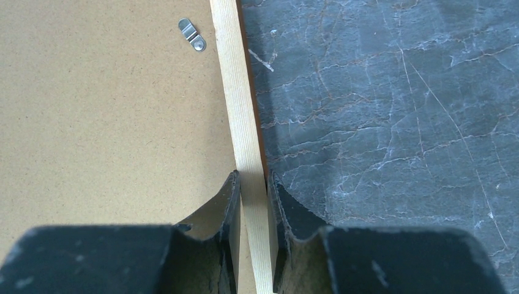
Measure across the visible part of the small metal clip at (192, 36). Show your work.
Actual size: about 2.3 cm
Endpoints: (180, 20), (203, 50)
Size in pixels = sqrt((203 - 180)^2 + (50 - 20)^2) = 38 px
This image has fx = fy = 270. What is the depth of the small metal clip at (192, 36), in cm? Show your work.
Depth = focal length * actual size / size in pixels = 270 * 2.3 / 38 = 16.3 cm
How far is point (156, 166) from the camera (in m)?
0.165
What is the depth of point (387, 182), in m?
0.155
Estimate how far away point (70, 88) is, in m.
0.170
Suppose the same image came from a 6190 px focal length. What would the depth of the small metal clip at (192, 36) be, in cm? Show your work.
Depth = focal length * actual size / size in pixels = 6190 * 2.3 / 38 = 374.7 cm
